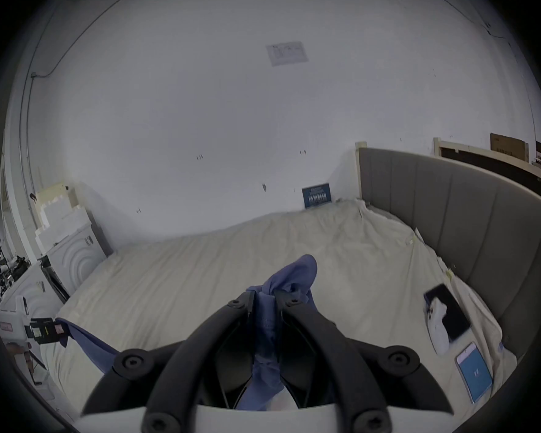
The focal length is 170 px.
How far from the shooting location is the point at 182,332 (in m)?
0.395

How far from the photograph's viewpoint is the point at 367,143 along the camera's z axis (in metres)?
0.930

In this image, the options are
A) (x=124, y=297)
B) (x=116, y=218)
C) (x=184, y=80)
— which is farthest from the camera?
(x=116, y=218)

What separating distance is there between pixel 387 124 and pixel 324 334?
1.281 meters

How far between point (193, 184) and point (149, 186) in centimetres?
36.4

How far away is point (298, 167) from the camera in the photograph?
99.4 centimetres

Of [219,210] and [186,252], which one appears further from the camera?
[219,210]

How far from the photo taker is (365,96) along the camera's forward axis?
81.3cm

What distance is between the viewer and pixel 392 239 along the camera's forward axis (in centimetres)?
52.5

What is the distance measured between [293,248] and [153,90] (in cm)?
129.1

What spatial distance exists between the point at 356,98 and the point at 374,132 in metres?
0.240

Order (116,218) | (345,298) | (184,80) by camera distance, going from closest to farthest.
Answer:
1. (345,298)
2. (184,80)
3. (116,218)

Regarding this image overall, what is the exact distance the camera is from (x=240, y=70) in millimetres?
768

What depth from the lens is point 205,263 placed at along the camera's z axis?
2.366 ft

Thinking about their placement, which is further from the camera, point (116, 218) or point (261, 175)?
point (116, 218)

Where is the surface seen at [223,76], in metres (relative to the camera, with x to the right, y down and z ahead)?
(-0.267, -0.822, 0.778)

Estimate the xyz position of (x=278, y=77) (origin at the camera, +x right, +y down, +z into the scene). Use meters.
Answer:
(0.050, -0.799, 0.789)

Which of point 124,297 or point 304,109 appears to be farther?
point 304,109

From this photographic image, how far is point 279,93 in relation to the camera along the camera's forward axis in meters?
0.829

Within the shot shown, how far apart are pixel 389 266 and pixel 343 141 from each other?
78.8 cm

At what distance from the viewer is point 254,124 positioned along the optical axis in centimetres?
89.9

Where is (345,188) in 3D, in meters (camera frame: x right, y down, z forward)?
(0.481, -0.181, 1.038)

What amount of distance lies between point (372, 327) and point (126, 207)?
5.279ft
